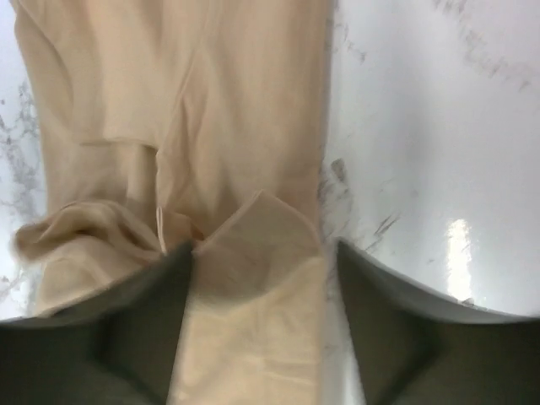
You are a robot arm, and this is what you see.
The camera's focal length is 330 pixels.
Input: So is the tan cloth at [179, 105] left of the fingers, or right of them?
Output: left
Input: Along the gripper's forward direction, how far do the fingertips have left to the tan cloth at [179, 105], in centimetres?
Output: 10.3
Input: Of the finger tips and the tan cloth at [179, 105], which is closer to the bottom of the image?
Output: the finger tips
